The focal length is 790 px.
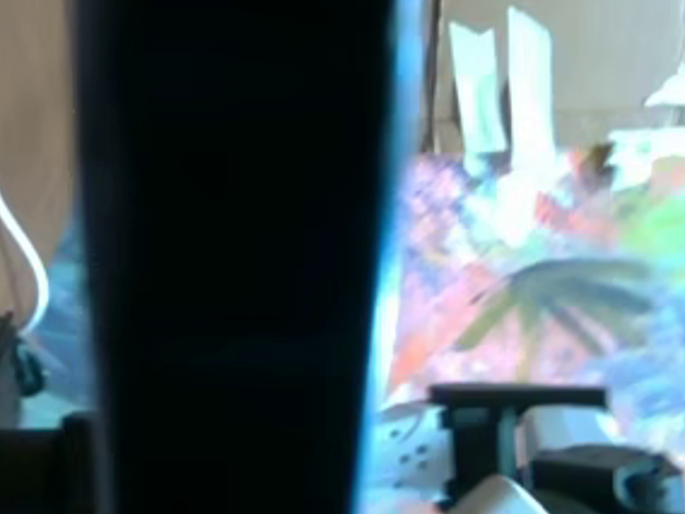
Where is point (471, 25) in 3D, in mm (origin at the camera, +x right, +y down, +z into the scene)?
(151, -277, 949)

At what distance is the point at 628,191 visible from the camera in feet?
3.657

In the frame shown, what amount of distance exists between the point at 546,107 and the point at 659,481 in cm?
74.5

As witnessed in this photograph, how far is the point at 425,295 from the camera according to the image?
1.188m

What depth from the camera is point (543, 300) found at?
1.214 m

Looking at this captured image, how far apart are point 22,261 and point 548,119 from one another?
26.42 inches

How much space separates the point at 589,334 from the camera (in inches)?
49.54

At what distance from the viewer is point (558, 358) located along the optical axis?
128.0 cm

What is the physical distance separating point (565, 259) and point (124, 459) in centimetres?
116.3

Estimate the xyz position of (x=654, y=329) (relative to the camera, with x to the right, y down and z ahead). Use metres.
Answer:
(0.461, 0.106, 1.261)

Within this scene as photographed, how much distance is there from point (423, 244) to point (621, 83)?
32.8 centimetres

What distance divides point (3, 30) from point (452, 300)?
754mm

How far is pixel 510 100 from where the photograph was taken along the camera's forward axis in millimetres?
1010

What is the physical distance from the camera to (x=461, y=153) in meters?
1.045

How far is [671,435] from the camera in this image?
54.70 inches

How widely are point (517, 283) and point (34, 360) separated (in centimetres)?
74.3

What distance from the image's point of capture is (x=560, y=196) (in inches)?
43.63

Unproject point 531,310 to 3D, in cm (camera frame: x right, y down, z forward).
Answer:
(27.4, 7.6, 122.1)
